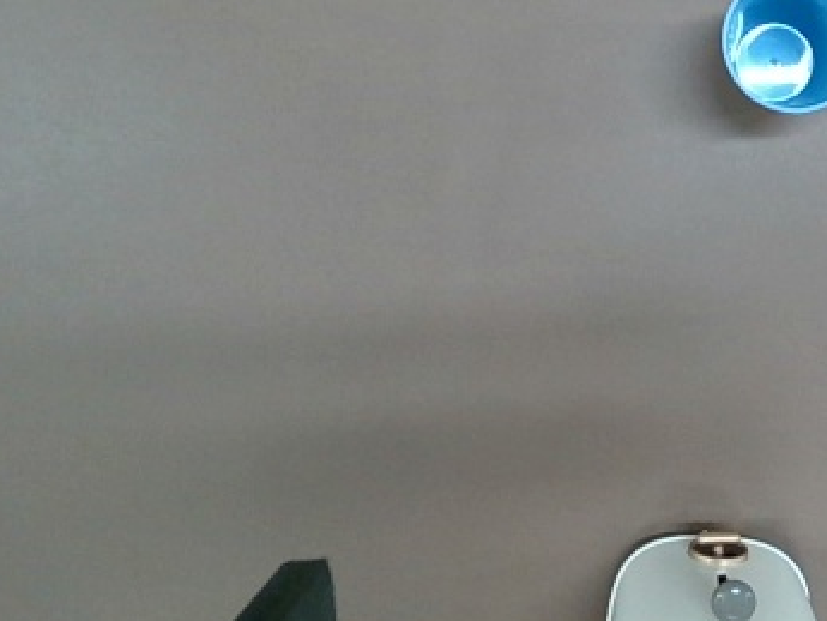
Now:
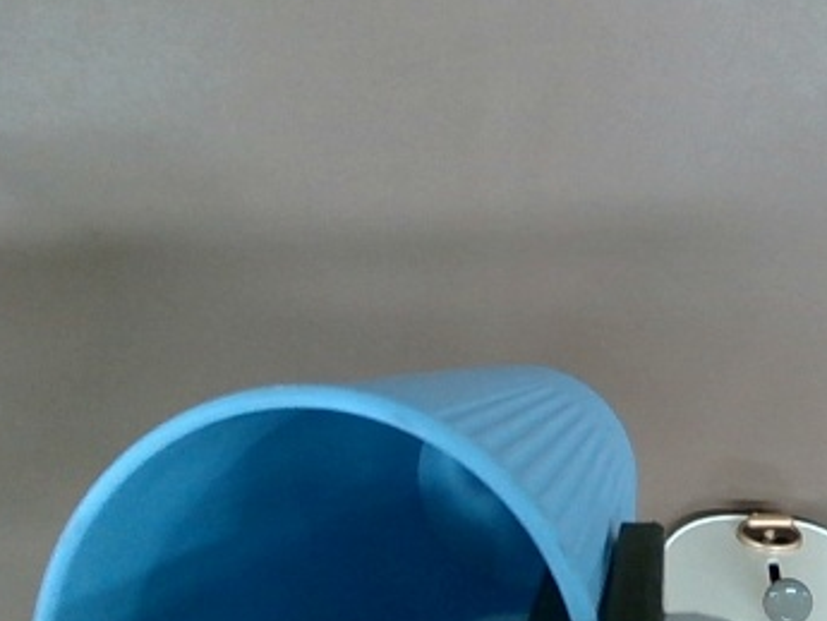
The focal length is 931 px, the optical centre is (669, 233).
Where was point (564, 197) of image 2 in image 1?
[520, 245]
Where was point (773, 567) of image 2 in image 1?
[721, 577]
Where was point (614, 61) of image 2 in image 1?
[563, 120]
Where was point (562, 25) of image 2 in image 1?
[515, 89]
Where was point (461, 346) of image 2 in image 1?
[427, 387]
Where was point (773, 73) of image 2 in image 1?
[706, 127]
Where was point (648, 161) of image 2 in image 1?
[596, 210]
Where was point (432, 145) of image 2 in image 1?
[398, 200]
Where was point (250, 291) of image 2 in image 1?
[226, 342]
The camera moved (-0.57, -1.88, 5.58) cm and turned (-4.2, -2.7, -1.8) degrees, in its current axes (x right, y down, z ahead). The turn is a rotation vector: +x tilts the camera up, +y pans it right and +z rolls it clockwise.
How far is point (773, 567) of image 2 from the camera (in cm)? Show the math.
In image 1: (721, 577)
Lens distortion: small
Corrected for the turn = (721, 577) rotated by (4.2, 2.7, 1.8) degrees = (754, 504)
Disparity in y = 504 − 567 = -63 px
Pixels from centre = 504 − 233 = 271 px
Depth = (focal length × move down − pixels from centre × move ahead) / disparity = (931 × (-1.88) − 271 × 5.58) / (-63) = (-1750.28 − 1512.18) / (-63) = -3262.46 / (-63) = 51.8 cm
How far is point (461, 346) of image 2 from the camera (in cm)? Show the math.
In image 1: (427, 387)
Lens distortion: small
Corrected for the turn = (427, 387) rotated by (4.2, 2.7, 1.8) degrees = (472, 309)
Disparity in y = 309 − 346 = -37 px
Pixels from centre = 309 − 233 = 76 px
Depth = (focal length × move down − pixels from centre × move ahead) / disparity = (931 × (-1.88) − 76 × 5.58) / (-37) = (-1750.28 − 424.08) / (-37) = -2174.36 / (-37) = 58.8 cm
